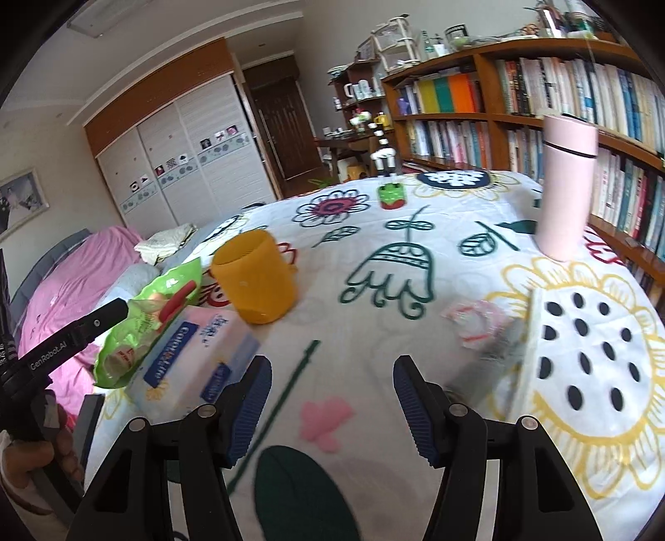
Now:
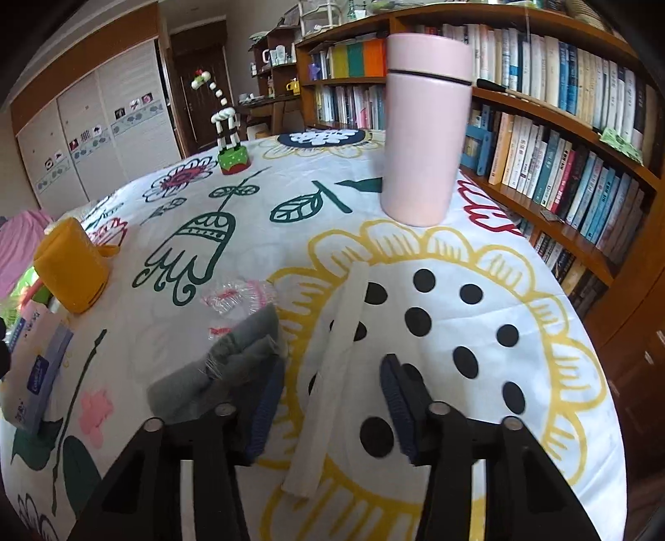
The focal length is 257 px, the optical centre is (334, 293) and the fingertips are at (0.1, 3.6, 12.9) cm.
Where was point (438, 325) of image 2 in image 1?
[591, 329]
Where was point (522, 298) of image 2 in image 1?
[630, 311]
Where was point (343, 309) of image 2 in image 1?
[542, 320]
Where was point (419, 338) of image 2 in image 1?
[584, 337]
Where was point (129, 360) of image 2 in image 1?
[367, 367]
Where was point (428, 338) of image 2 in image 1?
[589, 337]
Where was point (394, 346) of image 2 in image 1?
[574, 343]
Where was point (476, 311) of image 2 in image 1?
[608, 320]
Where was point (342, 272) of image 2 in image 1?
[531, 295]
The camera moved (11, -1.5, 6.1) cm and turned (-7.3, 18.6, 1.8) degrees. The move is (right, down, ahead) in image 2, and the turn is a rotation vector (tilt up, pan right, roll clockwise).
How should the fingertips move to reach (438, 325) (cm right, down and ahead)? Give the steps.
In image 1: (591, 329)
Lens distortion: too large to triangulate
Depth by eye ≈ 14.2 cm
Right of the camera ≈ 6.1 cm
Down from the camera ≈ 1.9 cm
From the fingertips = (right, down, depth) - fingertips = (6.1, 1.9, 14.2) - (0.1, 3.6, 12.9) = (6.0, -1.7, 1.3) cm
Between the fingers? no
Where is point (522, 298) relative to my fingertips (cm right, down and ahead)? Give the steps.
In image 1: (630, 311)
Lens distortion: too large to triangulate
Depth by eye ≈ 14.8 cm
Right of the camera ≈ 13.5 cm
Down from the camera ≈ 0.4 cm
From the fingertips = (right, down, depth) - fingertips = (13.5, 0.4, 14.8) - (0.1, 3.6, 12.9) = (13.4, -3.2, 1.9) cm
Between the fingers? no
